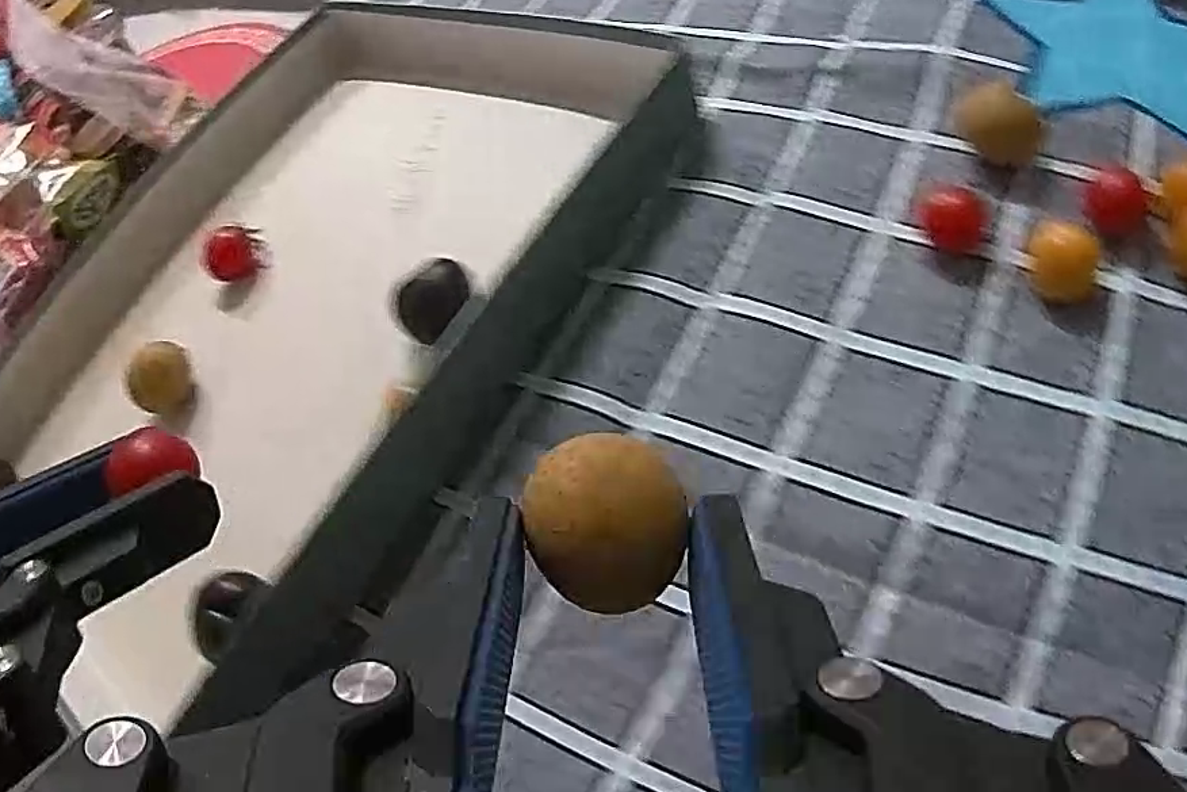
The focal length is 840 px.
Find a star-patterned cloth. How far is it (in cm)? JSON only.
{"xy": [1027, 474], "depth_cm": 18.5}
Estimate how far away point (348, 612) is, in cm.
21.5
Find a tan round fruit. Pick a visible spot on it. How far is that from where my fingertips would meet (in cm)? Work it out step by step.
Where the fingertips would meet: at (607, 545), depth ≈ 12.9 cm
Tan round fruit: at (602, 521), depth ≈ 11.2 cm
Forward = object depth − fingertip depth = 11.2 − 12.9 = -1.7 cm
Right of the fingertips ≈ -0.1 cm
Down from the fingertips ≈ -0.8 cm
Distance = √(forward² + right² + down²) = √((-1.7)² + (-0.1)² + (-0.8)²) = 1.9 cm
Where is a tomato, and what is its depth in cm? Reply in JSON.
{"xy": [152, 459], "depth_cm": 16.3}
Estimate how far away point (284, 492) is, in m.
0.24
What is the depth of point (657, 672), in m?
0.18
